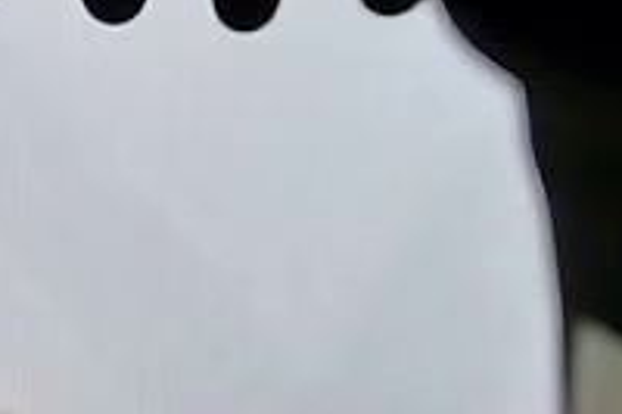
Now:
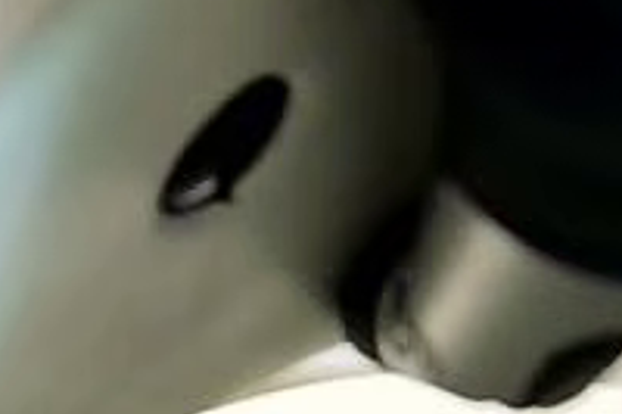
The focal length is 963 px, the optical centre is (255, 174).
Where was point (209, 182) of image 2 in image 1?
on the gripper
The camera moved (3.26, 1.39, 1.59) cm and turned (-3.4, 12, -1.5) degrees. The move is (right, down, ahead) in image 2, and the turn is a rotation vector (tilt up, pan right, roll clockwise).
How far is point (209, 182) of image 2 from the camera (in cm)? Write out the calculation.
In image 1: it moves with the camera, so can't triangulate
Depth by eye ≈ 7.4 cm
